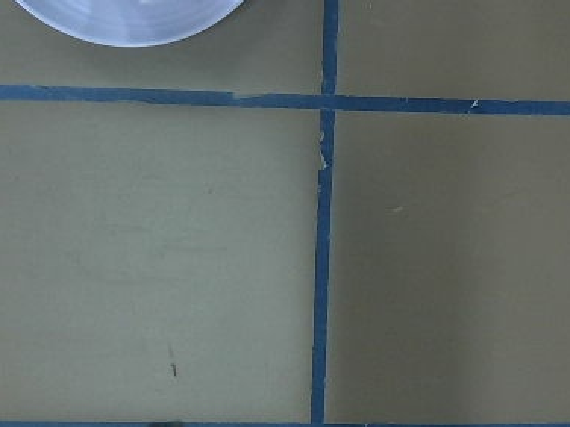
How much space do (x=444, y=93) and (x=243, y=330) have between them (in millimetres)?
221

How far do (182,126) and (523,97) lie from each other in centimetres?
23.6

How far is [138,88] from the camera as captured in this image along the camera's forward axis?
0.483 meters

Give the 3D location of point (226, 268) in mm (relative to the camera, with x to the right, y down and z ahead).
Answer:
(-41, 39, 504)

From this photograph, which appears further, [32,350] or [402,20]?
[32,350]

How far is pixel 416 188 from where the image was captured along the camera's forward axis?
48.9cm

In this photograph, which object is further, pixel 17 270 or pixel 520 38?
pixel 17 270

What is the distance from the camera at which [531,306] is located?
50.1 centimetres

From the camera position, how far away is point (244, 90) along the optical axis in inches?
18.93

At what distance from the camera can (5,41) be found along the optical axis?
18.92 inches

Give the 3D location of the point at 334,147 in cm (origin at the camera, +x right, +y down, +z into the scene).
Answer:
(3.4, -4.6, 48.6)

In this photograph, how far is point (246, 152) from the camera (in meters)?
0.489

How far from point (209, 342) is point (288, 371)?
0.061m

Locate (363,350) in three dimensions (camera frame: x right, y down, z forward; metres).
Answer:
(0.057, 0.099, 0.512)

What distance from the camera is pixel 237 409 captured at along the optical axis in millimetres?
522

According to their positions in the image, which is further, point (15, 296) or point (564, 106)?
point (15, 296)

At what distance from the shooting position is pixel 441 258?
1.632 feet

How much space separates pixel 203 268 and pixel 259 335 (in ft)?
0.207

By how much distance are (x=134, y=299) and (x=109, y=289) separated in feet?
0.059

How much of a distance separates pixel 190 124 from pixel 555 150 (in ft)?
0.838

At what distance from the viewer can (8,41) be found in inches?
18.92
